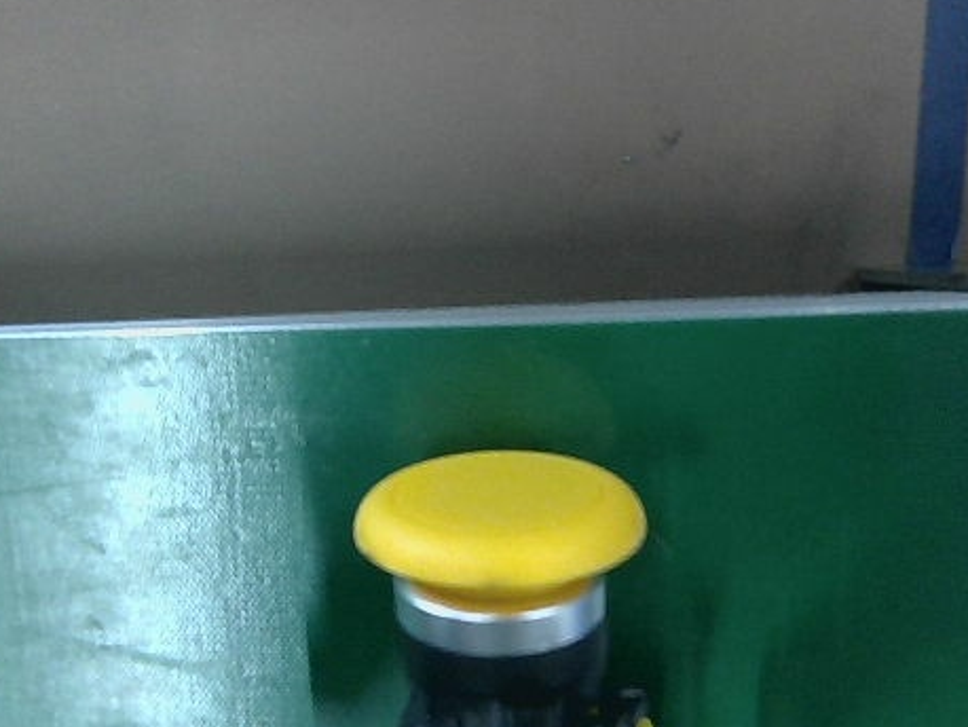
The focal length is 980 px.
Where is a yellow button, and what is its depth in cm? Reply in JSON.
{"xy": [497, 529], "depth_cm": 13.6}
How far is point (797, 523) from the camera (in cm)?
15.2
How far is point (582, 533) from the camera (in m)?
0.135
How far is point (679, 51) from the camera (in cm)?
20.3
